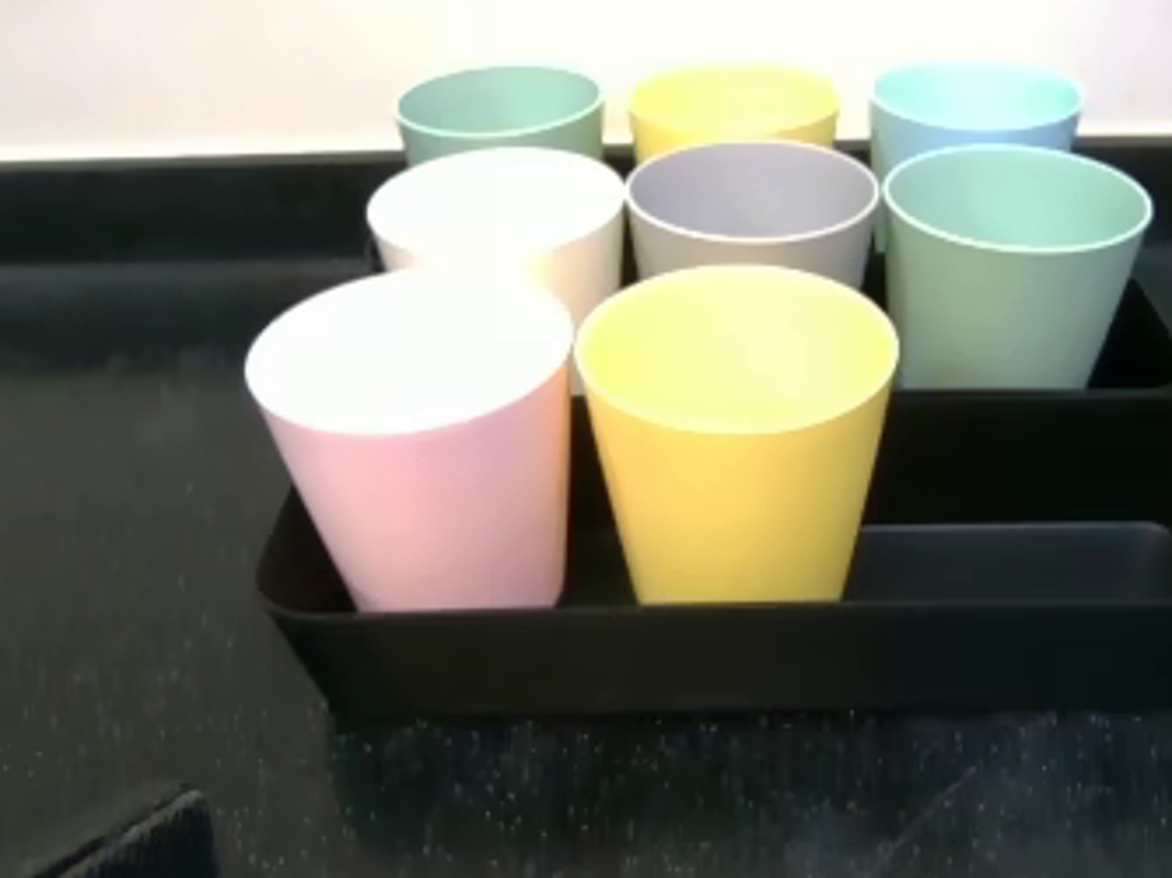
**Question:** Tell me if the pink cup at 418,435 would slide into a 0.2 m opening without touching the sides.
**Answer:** Yes.

